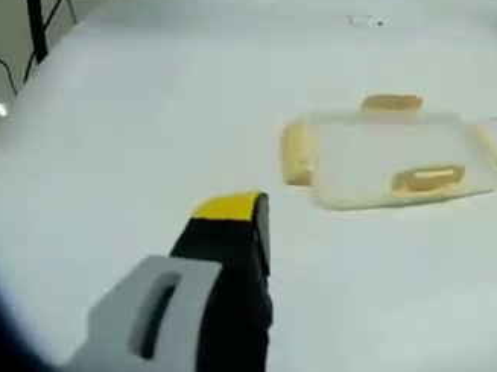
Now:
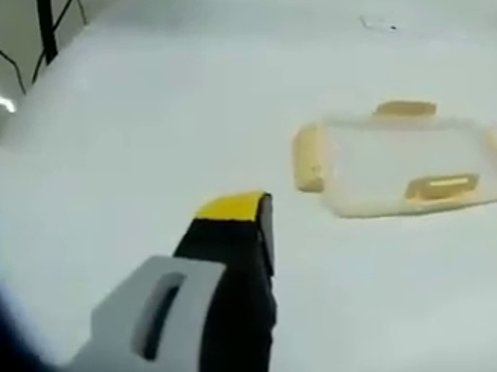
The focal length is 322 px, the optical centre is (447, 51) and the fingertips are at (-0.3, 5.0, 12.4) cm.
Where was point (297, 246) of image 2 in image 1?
[288, 240]
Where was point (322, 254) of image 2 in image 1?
[312, 246]
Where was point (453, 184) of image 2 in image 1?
[439, 176]
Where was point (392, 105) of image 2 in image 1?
[379, 99]
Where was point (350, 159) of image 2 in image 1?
[337, 153]
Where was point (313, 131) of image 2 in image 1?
[300, 126]
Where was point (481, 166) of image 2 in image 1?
[467, 158]
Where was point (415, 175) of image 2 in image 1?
[402, 167]
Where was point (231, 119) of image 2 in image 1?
[220, 116]
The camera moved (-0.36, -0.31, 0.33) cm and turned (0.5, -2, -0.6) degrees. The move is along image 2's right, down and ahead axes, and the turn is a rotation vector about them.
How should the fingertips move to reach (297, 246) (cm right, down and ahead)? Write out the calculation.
Match in image 1: (288, 240)
Lens distortion: too large to triangulate
Depth ≈ 15.8 cm
Right of the camera ≈ -9.4 cm
Down from the camera ≈ 12.2 cm
From the fingertips = (right, down, depth) - fingertips = (-9.4, 12.2, 15.8) - (-0.3, 5.0, 12.4) = (-9.1, 7.2, 3.4) cm
If I closed now, would that point be between the fingertips? no
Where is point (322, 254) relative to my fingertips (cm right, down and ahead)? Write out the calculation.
Match in image 1: (312, 246)
Lens distortion: too large to triangulate
Depth ≈ 16.1 cm
Right of the camera ≈ -7.8 cm
Down from the camera ≈ 12.7 cm
From the fingertips = (right, down, depth) - fingertips = (-7.8, 12.7, 16.1) - (-0.3, 5.0, 12.4) = (-7.5, 7.7, 3.7) cm
If I closed now, would that point be between the fingertips? no
